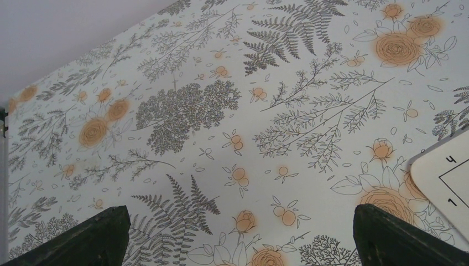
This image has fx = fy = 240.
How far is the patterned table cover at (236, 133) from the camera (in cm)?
28.2
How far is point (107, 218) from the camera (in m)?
0.082
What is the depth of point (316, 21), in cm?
29.1
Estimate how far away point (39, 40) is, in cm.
33.7
